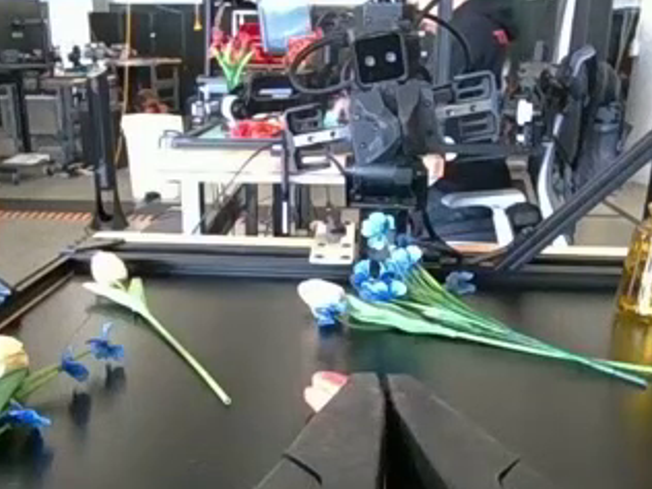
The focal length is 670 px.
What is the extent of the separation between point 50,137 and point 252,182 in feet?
13.92

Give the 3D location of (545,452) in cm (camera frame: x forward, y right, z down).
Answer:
(42.4, 14.2, 13.5)

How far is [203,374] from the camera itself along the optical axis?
0.52 m

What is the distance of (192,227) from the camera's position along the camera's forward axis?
1858 millimetres

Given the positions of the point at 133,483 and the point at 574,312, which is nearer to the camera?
the point at 133,483

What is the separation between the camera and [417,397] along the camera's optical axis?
0.301 ft

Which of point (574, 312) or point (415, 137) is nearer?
point (415, 137)

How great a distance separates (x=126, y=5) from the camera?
485.5 cm

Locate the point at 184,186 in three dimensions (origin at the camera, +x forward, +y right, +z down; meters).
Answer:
(1.849, -0.387, -0.155)

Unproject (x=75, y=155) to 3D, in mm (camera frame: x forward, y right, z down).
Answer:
(5482, -2034, -713)

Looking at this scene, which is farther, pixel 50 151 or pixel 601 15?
pixel 50 151

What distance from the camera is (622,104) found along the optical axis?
225.8 centimetres

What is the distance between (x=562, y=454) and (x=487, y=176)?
5.857ft

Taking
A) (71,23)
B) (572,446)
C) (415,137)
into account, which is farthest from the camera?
(71,23)

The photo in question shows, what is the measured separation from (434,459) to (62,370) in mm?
480

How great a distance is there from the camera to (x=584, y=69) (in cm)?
212.3

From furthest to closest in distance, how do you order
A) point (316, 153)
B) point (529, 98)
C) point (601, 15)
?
point (601, 15)
point (529, 98)
point (316, 153)

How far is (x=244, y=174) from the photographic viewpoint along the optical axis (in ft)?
5.98

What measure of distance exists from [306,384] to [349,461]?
1.472 ft

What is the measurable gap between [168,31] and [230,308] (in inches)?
184.37

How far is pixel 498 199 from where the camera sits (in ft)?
7.12

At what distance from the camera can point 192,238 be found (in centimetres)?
91.2

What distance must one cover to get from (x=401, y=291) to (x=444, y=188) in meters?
1.54
